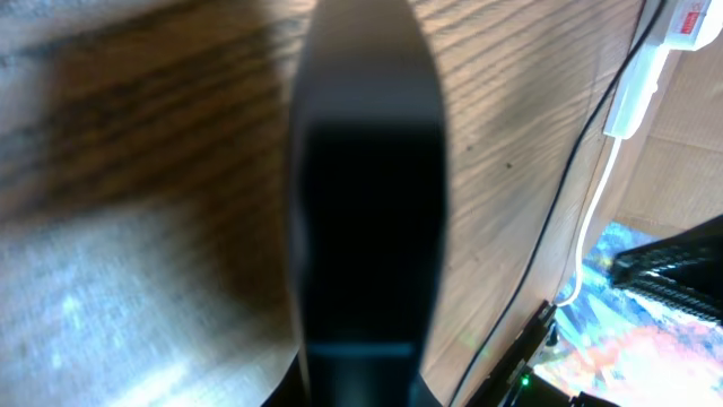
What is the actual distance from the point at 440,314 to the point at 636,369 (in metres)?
0.99

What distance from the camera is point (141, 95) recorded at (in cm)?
8.0

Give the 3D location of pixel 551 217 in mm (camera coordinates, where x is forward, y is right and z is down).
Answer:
(389, 201, 14)

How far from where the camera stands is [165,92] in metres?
0.08

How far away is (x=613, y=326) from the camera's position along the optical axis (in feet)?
3.13

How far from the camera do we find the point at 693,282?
0.19 meters

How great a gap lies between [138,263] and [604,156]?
1.672 feet

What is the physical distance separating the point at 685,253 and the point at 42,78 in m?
0.26

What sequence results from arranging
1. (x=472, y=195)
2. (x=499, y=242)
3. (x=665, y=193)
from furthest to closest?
(x=665, y=193)
(x=499, y=242)
(x=472, y=195)

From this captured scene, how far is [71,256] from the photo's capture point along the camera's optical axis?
3.21 inches

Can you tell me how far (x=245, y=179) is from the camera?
4.19 inches

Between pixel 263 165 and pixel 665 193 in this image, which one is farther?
pixel 665 193

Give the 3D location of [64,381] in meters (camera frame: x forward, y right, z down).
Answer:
(0.091, -0.074, 0.044)

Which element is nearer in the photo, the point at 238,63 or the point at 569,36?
the point at 238,63

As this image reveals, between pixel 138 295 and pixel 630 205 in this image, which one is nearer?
pixel 138 295

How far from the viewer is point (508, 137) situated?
0.753 ft

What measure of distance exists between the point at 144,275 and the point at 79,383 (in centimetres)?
3.2

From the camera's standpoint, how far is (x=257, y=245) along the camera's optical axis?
0.12 metres

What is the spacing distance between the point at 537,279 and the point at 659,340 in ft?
2.40

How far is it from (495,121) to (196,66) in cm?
16.8

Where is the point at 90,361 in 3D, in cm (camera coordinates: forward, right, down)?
(9.4, -7.0, 4.1)

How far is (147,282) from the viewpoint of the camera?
0.317ft

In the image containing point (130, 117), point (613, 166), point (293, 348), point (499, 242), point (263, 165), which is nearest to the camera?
point (130, 117)
